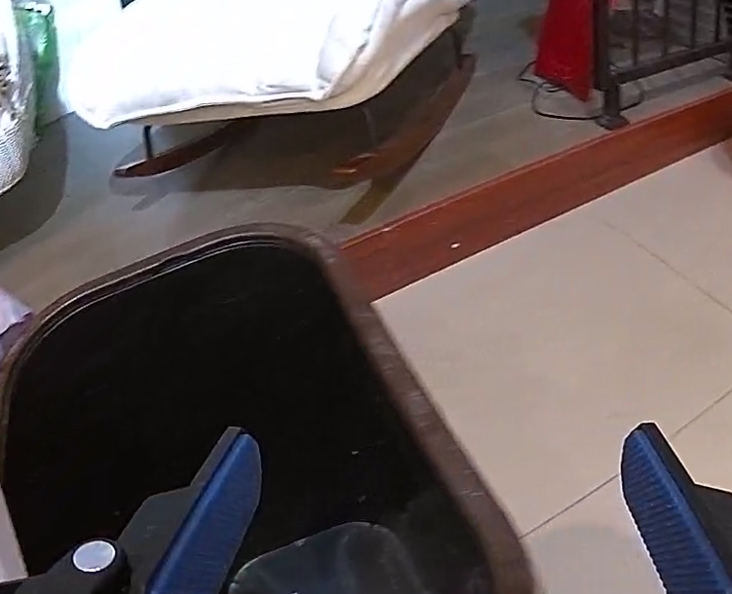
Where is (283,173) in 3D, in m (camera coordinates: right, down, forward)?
(-0.193, -0.280, 1.350)

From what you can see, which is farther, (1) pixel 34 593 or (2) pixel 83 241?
(2) pixel 83 241

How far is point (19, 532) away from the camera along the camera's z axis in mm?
236

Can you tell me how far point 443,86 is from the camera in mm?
1482

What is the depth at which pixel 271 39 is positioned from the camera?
1029mm

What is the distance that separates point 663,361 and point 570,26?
0.872 meters

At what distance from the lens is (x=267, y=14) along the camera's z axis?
1246 mm

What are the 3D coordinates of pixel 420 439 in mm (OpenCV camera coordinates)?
(19, 51, 212)

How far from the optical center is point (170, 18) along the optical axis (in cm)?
125.8

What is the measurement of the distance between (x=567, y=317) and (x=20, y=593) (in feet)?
3.452

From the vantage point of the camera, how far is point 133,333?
1.124ft

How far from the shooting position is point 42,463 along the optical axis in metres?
0.285

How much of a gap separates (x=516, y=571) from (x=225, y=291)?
9.43 inches

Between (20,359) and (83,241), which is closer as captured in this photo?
(20,359)

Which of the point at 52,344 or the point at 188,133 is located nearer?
the point at 52,344

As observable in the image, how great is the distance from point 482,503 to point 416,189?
1.048m

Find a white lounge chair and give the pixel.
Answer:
(314, 16)

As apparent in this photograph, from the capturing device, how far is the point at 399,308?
115.3 cm
